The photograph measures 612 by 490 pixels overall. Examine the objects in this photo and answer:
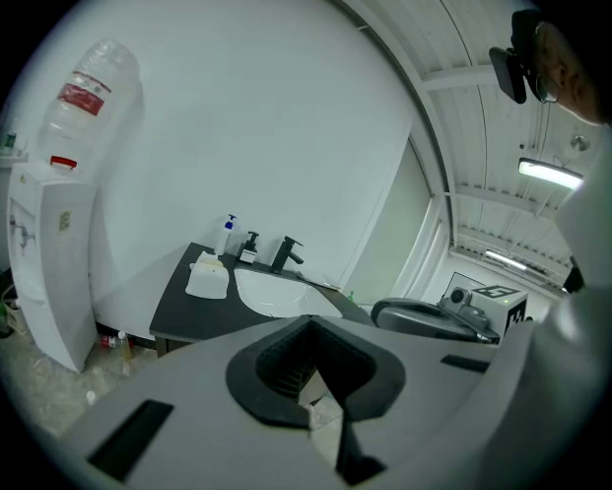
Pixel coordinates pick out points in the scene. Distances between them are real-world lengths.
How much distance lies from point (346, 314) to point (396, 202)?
140.6 centimetres

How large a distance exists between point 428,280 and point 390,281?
75.41 inches

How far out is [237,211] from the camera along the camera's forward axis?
610mm

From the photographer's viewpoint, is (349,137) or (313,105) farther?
(349,137)

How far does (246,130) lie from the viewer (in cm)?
52.1

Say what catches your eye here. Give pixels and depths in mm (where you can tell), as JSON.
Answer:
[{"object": "dark counter", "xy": [183, 304], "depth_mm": 246}, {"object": "white water dispenser", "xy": [50, 259]}, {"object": "black faucet", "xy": [284, 253], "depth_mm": 707}, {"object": "white soap dish", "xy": [208, 281], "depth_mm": 297}, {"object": "sink", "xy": [271, 296], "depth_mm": 656}]

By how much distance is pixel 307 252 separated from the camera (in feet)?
2.81

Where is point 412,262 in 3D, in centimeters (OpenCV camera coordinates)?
(170.8, 28.9, 208.0)

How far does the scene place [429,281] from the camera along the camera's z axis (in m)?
2.93

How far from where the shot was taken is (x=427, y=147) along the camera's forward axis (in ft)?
4.47

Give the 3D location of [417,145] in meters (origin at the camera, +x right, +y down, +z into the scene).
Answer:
(1.387, -1.245, 1.381)

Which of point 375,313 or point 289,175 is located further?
point 289,175

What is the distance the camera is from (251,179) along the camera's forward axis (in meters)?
0.60

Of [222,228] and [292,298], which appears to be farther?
[292,298]

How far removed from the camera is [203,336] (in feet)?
0.68

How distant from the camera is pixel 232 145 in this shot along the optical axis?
0.52m

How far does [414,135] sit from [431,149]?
0.34 metres

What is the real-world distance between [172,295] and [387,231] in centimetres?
173.8
